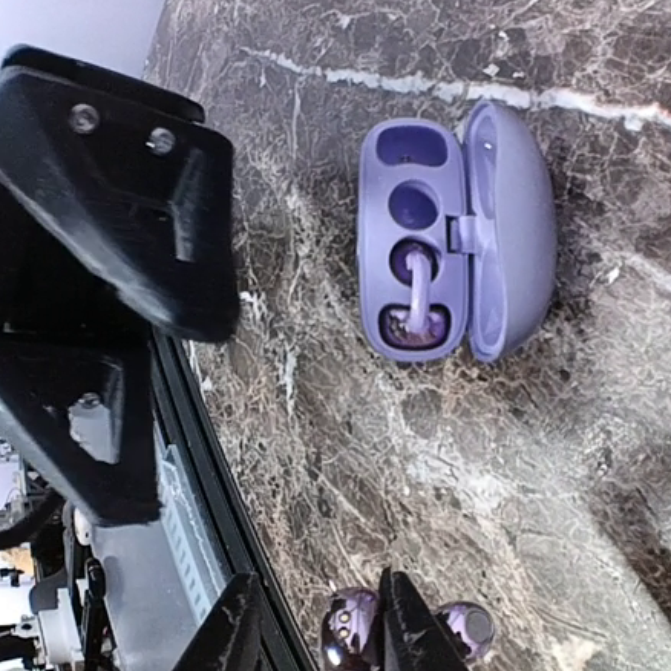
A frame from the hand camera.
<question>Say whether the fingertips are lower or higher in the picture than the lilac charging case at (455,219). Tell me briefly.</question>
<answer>The fingertips are lower in the picture.</answer>
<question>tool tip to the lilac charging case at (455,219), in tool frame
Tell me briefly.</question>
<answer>It's 0.034 m right, 0.057 m up and 0.064 m forward.</answer>
